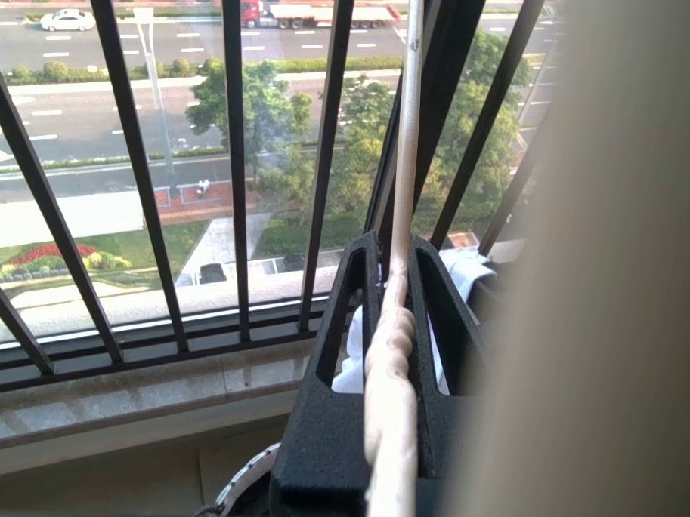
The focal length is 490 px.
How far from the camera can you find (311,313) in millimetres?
1099

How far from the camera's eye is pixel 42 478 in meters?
1.090

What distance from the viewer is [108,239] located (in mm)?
799

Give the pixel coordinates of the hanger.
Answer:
(406, 140)

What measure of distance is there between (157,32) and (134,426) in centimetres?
86.6

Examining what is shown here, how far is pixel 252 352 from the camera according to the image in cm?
112.2

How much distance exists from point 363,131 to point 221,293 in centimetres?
44.3

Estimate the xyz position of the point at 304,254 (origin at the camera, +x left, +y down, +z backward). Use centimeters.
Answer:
(8.0, -0.7, -96.4)

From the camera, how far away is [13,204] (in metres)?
0.704

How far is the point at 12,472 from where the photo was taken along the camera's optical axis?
105.3 cm

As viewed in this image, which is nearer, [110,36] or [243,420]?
[110,36]

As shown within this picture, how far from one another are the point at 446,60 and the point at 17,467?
117.5 cm

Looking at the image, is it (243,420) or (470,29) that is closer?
(470,29)

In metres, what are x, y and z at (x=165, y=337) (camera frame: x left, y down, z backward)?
(0.381, 0.168, -1.031)

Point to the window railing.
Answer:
[148,178]

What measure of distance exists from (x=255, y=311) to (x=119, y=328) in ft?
0.896

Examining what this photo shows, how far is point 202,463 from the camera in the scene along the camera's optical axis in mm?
1173

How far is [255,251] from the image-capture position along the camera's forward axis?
921mm

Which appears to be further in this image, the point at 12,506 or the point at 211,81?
the point at 12,506
